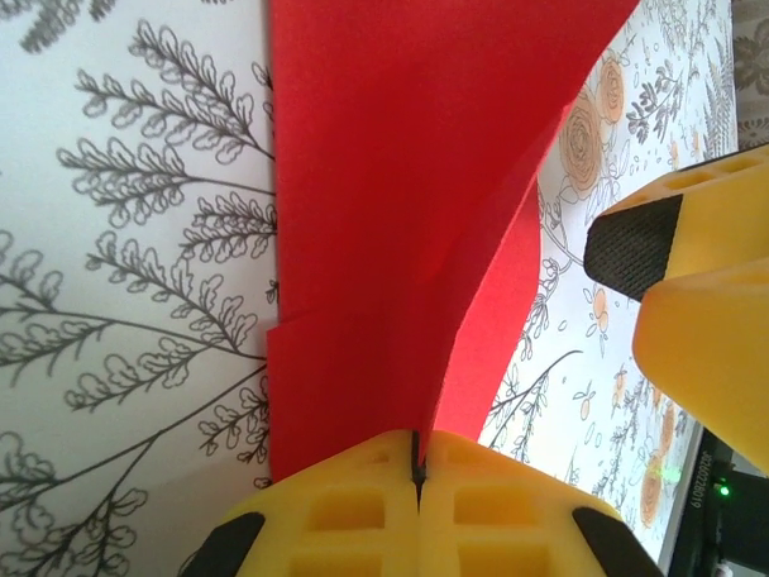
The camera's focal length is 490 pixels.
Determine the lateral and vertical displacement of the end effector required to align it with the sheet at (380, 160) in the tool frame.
Shift 0.3 in left and 2.0 in up.
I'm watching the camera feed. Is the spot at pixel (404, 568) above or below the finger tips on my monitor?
In the picture, the spot at pixel (404, 568) is below the finger tips.
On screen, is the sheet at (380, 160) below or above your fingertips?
In the image, the sheet at (380, 160) is above the fingertips.
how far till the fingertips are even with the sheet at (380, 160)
It's 1.0 in.
